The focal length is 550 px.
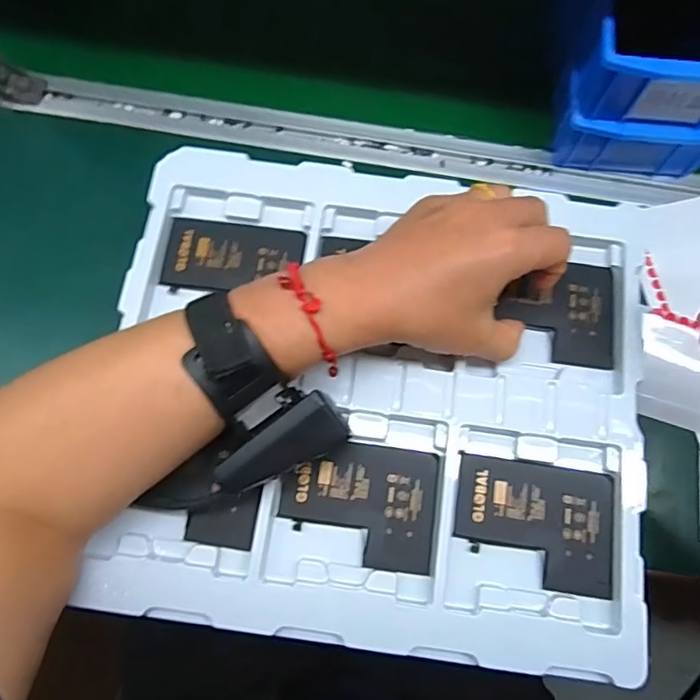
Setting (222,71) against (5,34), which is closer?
(5,34)

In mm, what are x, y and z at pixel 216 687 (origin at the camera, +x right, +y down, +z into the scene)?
(-103, 261, 426)

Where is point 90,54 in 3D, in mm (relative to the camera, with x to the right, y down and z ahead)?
(-261, -297, 560)

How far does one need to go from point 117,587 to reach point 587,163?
0.47 metres

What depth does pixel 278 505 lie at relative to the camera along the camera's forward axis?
0.31m

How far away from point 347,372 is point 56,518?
16.4 cm

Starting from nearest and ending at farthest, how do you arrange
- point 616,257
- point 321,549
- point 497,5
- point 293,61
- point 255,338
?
point 255,338 < point 321,549 < point 616,257 < point 497,5 < point 293,61

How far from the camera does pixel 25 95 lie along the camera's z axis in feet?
1.64

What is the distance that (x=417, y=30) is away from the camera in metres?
0.62

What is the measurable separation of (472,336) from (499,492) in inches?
3.71

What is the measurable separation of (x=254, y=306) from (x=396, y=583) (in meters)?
0.17

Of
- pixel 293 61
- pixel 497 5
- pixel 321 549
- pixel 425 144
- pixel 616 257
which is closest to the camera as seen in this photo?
pixel 321 549

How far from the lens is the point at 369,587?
0.30 m

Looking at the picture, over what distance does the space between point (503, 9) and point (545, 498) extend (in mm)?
530

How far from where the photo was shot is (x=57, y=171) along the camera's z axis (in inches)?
19.01

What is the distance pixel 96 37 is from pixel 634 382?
586 mm

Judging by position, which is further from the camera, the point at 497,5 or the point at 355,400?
the point at 497,5

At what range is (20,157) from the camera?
483 mm

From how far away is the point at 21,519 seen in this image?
25.1 centimetres

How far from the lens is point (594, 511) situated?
31.1 cm

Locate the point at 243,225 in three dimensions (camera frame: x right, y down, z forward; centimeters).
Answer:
(-7.0, -8.2, 36.2)

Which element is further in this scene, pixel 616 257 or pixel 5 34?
pixel 5 34

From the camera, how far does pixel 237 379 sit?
259 millimetres
